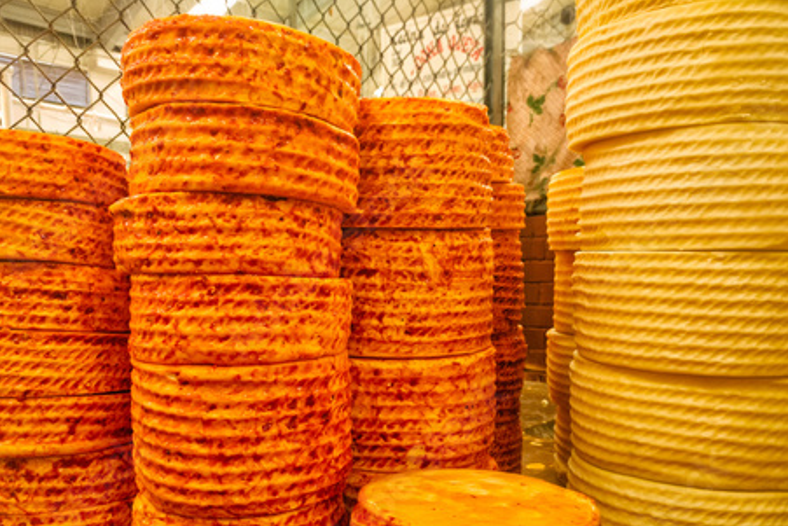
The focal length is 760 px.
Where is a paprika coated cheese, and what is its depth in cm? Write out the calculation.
Pixel: (238, 67)
Endpoints: (123, 55), (360, 81)
Size in the image = √((360 - 123)² + (81 - 55)²) = 238 px
True size ≈ 23.0 cm
Depth = focal length × true size / size in the image = 760 × 23.0 / 238 = 73.4 cm
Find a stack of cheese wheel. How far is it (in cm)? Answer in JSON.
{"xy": [37, 348], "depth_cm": 87.1}
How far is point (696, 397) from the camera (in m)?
0.855
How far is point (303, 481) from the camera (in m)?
0.765
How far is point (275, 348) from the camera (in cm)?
73.9
